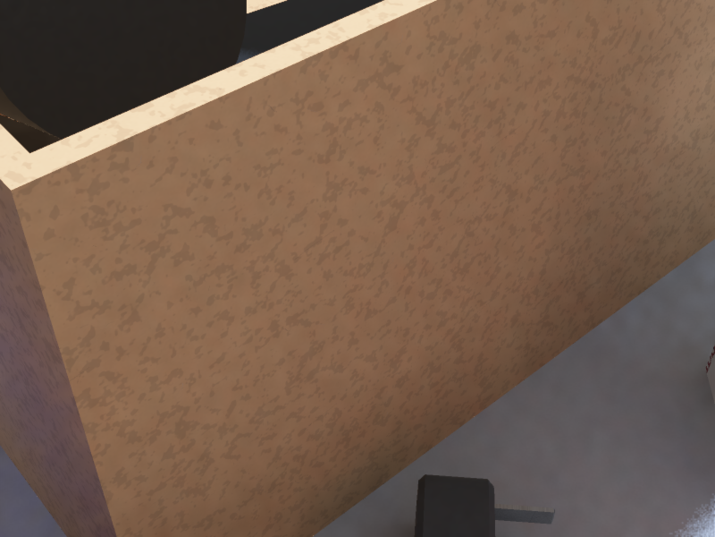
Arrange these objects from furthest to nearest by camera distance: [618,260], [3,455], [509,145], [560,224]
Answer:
[618,260], [3,455], [560,224], [509,145]

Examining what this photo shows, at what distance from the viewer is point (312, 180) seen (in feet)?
0.706

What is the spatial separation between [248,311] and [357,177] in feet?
0.129

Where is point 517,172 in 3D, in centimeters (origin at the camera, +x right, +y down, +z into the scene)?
(4.4, -2.6, 27.3)

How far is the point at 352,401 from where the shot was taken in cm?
28.0

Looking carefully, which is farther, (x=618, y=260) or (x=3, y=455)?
(x=618, y=260)

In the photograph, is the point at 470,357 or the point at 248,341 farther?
the point at 470,357

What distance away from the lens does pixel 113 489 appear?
0.227 m

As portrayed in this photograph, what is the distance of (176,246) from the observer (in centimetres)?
19.8

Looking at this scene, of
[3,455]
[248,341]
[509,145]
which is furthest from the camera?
[3,455]

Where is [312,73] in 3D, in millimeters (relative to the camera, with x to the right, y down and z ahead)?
(-9, -39, 197)

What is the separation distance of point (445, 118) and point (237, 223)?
0.199 ft

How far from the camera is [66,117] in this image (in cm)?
25.6

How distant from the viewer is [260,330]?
0.232 metres

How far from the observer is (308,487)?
11.44 inches

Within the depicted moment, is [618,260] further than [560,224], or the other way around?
[618,260]

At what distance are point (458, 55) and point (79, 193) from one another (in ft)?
0.313

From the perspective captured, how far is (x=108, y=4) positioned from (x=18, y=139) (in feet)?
0.510

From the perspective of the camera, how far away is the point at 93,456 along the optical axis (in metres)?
0.216

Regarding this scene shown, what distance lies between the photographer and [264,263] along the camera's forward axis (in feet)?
0.721

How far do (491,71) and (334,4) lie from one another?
0.553 feet

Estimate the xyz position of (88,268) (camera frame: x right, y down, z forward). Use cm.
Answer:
(-5.0, 0.0, 18.5)

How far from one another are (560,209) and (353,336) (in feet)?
0.272
